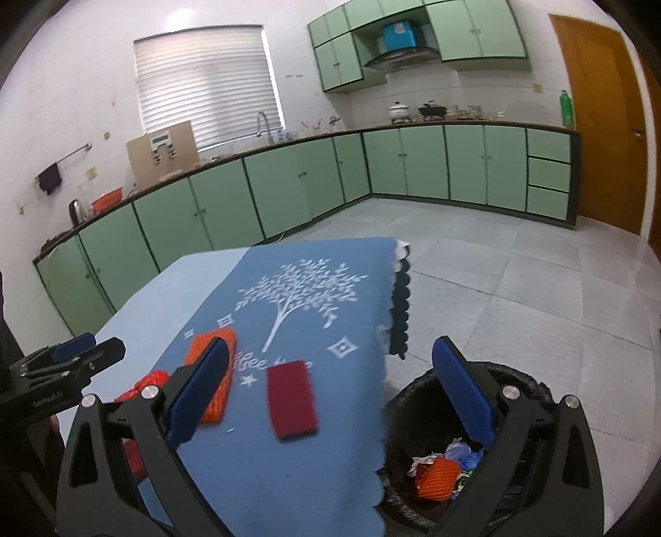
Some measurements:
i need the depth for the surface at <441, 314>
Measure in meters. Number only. 0.97
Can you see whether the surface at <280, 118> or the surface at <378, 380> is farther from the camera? surface at <280, 118>
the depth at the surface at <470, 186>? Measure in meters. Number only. 1.82
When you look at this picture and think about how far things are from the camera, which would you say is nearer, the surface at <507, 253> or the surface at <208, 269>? surface at <208, 269>
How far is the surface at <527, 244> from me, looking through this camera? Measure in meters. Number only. 1.24
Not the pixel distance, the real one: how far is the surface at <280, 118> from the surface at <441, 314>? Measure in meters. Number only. 2.40
